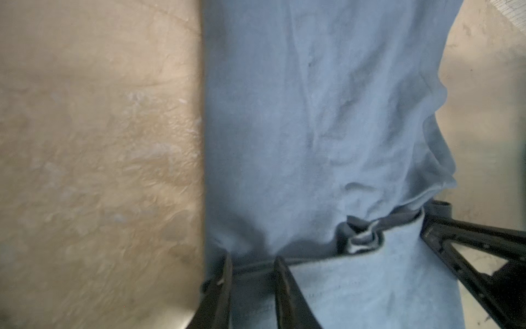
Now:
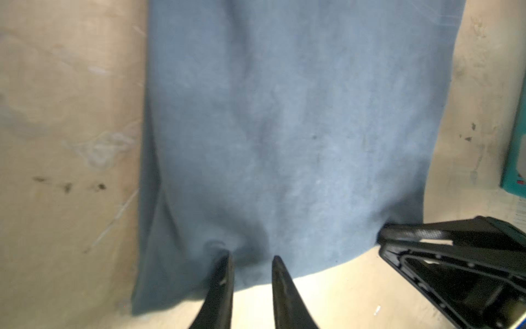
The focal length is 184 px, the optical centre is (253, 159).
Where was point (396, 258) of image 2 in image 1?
moved
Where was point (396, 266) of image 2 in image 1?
moved
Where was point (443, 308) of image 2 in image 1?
moved
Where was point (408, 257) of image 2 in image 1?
moved
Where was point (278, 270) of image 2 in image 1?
on the gripper
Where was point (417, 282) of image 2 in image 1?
moved
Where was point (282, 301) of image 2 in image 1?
on the gripper
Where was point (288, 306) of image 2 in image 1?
on the gripper
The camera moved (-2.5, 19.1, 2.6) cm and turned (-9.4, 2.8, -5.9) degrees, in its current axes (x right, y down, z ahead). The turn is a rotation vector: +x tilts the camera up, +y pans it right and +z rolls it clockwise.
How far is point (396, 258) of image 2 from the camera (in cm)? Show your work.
In image 1: it moved, so can't triangulate
Depth by eye ≈ 13.8 cm
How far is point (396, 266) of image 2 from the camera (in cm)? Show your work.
In image 1: it moved, so can't triangulate
Depth by eye ≈ 14.0 cm
